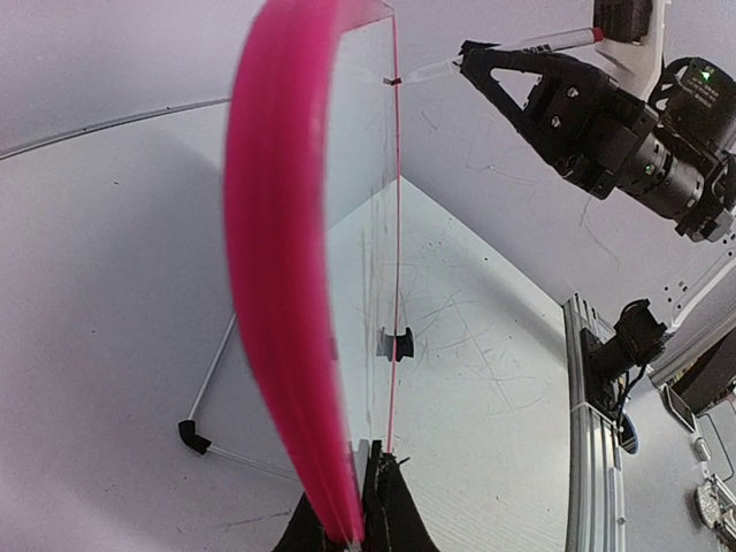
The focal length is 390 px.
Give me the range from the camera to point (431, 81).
66 cm
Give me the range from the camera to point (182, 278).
32 cm
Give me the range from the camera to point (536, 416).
43 cm
